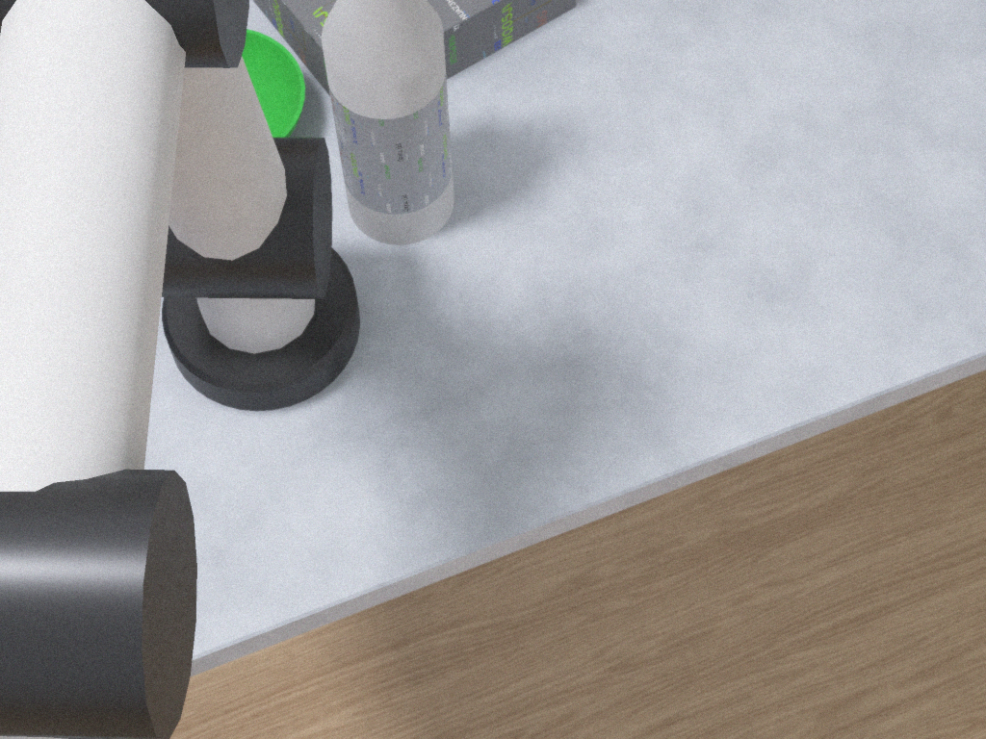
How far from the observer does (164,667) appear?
0.652 metres

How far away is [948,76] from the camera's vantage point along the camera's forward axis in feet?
4.318

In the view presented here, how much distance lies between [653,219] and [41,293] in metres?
0.661

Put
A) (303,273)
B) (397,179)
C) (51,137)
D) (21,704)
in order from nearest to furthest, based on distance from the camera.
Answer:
(21,704) → (51,137) → (303,273) → (397,179)

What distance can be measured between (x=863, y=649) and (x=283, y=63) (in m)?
1.024

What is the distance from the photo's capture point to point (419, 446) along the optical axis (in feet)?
3.875

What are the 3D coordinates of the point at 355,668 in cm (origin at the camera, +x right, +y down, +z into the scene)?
(-15.1, 33.0, 196.5)

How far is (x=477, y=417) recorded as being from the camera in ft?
3.907

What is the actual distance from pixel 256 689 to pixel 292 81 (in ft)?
2.882

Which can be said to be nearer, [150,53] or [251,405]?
[150,53]

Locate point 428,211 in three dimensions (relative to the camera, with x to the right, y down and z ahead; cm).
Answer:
(-4.5, -10.9, 122.9)

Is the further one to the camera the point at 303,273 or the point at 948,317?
the point at 948,317

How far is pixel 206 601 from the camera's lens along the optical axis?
1.133m

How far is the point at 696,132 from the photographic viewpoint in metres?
1.296

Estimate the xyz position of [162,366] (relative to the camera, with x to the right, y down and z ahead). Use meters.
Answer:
(-0.225, -0.002, 1.213)

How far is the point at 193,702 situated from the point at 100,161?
1.345m

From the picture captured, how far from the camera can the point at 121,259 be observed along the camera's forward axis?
27.05 inches

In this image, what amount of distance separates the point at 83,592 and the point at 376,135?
1.884 feet

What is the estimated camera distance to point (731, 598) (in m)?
1.996

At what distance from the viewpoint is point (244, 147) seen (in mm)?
933

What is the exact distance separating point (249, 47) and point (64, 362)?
2.239 ft

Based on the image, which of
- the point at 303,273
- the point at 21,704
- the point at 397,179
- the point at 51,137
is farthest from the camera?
the point at 397,179
